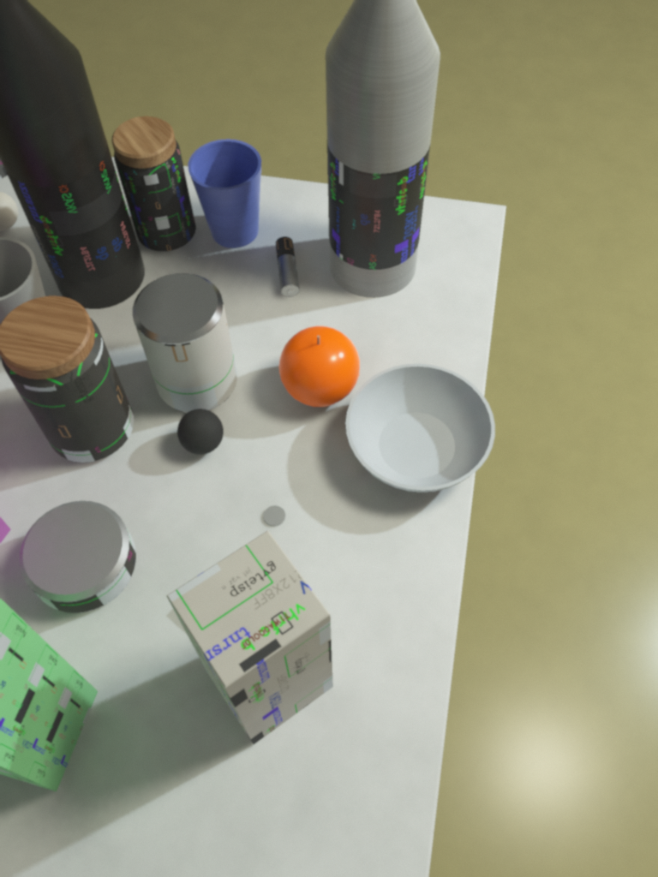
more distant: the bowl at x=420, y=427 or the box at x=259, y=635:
the bowl
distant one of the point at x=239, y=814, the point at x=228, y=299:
the point at x=228, y=299
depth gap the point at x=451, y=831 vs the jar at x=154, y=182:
350 millimeters
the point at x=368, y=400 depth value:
714 millimeters
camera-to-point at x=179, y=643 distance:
631 millimeters
